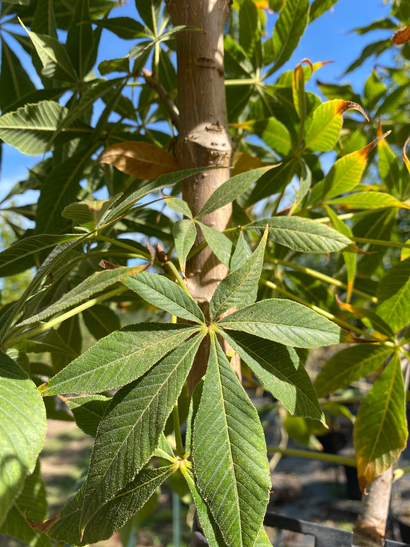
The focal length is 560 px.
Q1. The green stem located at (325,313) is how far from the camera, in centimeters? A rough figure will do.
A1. approx. 44 centimeters

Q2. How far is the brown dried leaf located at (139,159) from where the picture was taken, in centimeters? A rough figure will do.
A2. approx. 49 centimeters

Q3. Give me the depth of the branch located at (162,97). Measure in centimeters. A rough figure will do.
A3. approx. 53 centimeters

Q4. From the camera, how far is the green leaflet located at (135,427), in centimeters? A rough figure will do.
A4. approx. 34 centimeters

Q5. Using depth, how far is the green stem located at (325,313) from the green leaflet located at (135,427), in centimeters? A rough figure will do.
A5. approx. 18 centimeters

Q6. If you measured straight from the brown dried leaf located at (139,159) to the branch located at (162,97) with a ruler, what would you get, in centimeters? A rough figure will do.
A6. approx. 8 centimeters

